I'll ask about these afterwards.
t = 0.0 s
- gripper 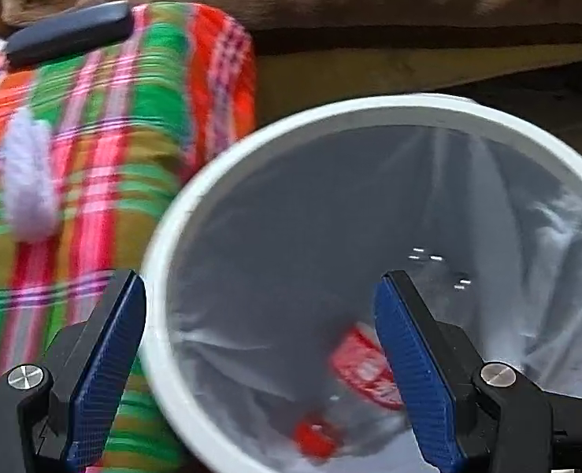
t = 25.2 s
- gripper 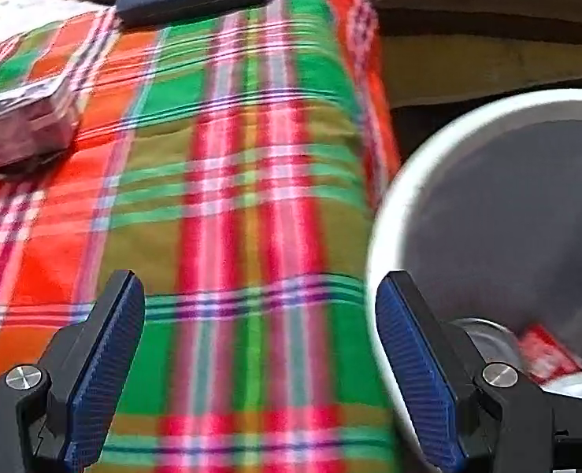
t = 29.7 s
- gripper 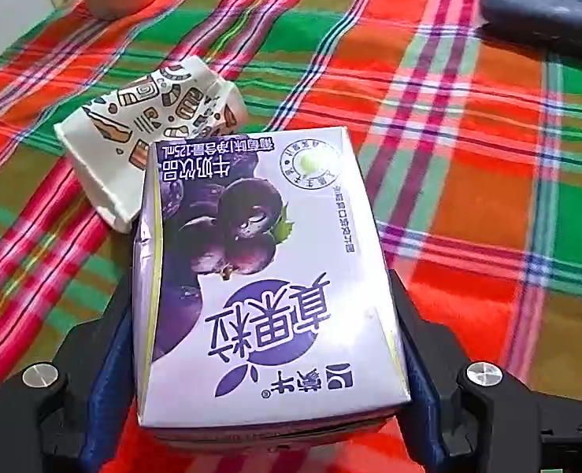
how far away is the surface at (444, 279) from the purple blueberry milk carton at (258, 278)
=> Around 0.100m
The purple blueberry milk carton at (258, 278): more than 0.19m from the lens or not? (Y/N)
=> N
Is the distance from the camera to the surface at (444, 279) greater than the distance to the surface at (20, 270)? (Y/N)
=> N
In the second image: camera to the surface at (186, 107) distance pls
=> Around 0.287m
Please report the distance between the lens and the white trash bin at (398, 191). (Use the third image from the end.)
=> Around 0.303m
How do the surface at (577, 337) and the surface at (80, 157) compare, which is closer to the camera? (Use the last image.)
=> The surface at (577, 337)
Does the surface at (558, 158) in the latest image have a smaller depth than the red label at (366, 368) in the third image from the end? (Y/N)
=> Y
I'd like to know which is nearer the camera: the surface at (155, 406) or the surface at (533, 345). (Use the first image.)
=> The surface at (155, 406)
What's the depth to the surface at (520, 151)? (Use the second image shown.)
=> Around 0.245m
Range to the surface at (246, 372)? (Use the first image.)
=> Around 0.270m
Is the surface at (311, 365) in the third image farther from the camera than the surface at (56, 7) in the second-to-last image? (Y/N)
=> N
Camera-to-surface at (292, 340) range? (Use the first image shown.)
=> Around 0.303m
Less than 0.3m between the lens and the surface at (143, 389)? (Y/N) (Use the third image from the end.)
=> Y
